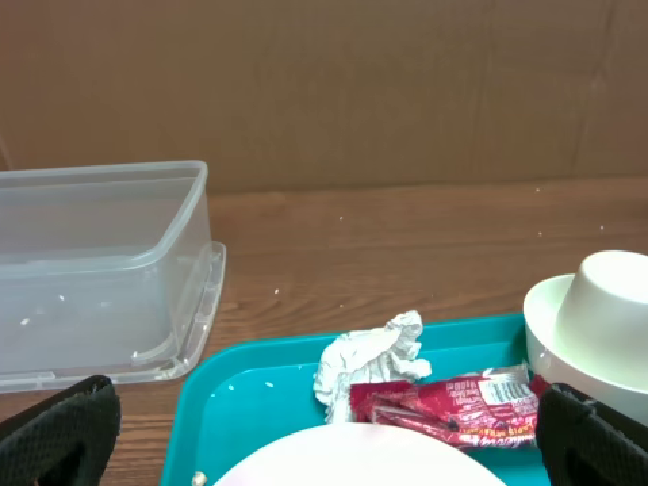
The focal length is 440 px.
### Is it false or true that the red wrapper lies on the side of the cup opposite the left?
False

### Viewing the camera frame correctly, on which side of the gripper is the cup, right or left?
Right

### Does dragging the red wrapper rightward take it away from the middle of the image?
Yes

